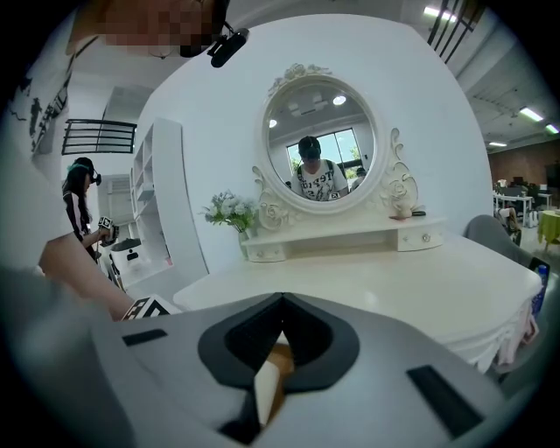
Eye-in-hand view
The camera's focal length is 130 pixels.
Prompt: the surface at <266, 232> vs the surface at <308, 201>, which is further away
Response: the surface at <266, 232>

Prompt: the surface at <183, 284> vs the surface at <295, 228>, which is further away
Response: the surface at <183, 284>

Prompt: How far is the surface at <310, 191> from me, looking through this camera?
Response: 19.9 inches

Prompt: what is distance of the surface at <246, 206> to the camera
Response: 20.8 inches

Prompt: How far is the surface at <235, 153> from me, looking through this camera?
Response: 22.8 inches

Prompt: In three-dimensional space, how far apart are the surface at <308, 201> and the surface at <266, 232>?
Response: 8.9 inches

